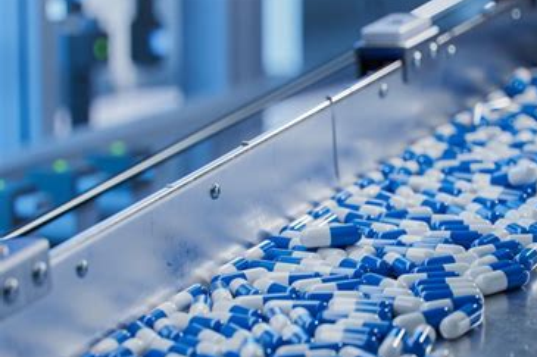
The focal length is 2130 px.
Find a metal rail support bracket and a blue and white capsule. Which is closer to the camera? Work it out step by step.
Metal rail support bracket: pixel (392, 40), depth ~ 87.0 cm
Blue and white capsule: pixel (330, 235), depth ~ 73.0 cm
Comparison: 73.0 < 87.0
Answer: blue and white capsule
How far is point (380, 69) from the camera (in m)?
0.863
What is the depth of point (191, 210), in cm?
70.5
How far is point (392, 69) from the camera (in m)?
0.863
